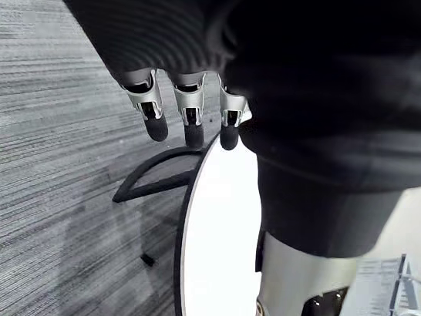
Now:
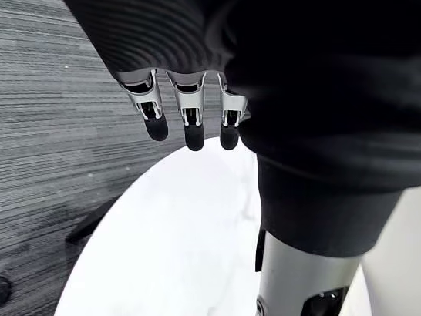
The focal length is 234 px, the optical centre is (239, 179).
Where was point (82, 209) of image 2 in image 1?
[120, 173]
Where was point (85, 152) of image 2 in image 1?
[113, 118]
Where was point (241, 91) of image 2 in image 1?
on the gripper
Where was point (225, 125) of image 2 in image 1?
on the gripper
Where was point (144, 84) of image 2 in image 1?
on the gripper
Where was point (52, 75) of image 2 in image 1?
[71, 39]
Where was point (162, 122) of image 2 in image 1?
on the gripper
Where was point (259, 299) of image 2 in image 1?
on the gripper
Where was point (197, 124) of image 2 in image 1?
on the gripper
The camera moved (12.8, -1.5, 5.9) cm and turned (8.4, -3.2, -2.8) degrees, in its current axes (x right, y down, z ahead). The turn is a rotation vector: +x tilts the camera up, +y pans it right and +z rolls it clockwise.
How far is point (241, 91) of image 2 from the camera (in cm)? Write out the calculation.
Same point in image 1: it moves with the camera, so can't triangulate
Estimated depth ≈ 7.0 cm
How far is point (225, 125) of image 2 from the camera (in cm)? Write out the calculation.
Same point in image 1: it moves with the camera, so can't triangulate
Estimated depth ≈ 17.4 cm
